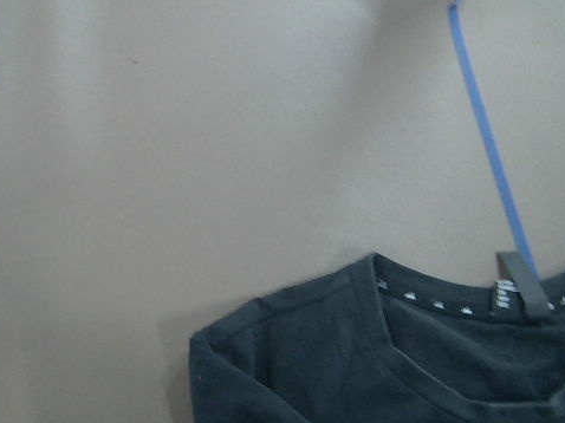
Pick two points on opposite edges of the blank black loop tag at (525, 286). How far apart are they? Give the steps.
True size ≈ 5.3 cm
Edge pixels: (505, 252), (544, 318)
Apparent size = √((544 − 505)² + (318 − 252)²) = 77 px
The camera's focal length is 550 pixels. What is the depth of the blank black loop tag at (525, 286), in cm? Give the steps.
Distance from the camera = focal length × true size / apparent size = 550 × 5.3 / 77 = 37.9 cm
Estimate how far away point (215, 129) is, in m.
0.417
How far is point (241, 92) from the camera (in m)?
0.432
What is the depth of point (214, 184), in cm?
40.0
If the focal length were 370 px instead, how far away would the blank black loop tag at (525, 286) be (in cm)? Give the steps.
Distance from the camera = focal length × true size / apparent size = 370 × 5.3 / 77 = 25.5 cm
